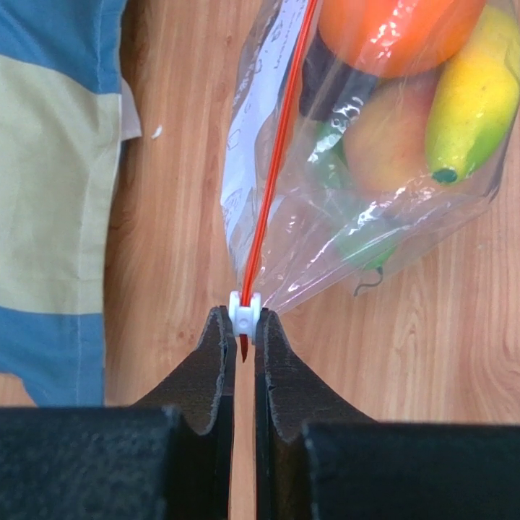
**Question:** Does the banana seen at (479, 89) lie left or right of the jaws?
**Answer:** Right, no doubt.

